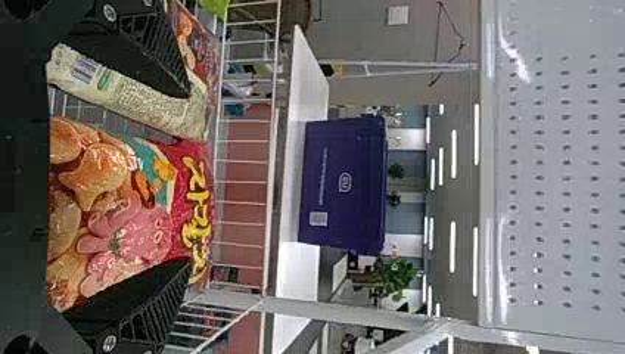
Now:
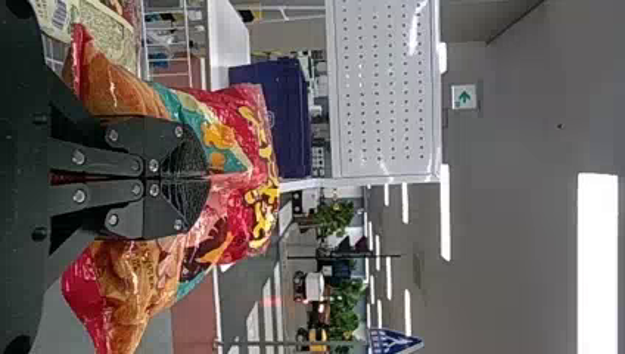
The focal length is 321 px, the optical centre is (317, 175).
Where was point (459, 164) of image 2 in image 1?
hidden
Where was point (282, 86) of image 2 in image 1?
[363, 146]
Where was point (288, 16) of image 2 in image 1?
[371, 72]
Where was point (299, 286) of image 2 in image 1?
[348, 351]
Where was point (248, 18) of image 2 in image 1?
[328, 73]
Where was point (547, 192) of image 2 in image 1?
out of view
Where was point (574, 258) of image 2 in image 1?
out of view
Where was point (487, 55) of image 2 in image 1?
hidden
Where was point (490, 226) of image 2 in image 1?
hidden
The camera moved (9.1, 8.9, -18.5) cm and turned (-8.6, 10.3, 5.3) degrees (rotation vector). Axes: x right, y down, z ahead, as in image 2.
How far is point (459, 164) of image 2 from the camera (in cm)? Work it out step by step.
In image 1: hidden, so can't triangulate
Estimated depth ≈ 360.4 cm
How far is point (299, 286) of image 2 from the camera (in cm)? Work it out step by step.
In image 1: (348, 351)
Lens distortion: small
Without the rotation = (348, 351) rotated by (8.6, -10.3, -5.3) degrees = (303, 291)
Disparity in y = 291 − 286 = 5 px, too small to triangulate
Estimated depth ≈ 788.5 cm
